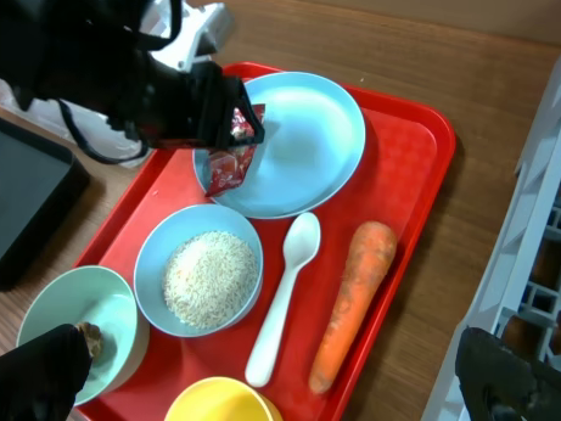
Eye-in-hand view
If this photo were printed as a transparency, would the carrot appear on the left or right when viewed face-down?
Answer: Left.
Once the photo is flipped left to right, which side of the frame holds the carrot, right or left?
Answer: Left.
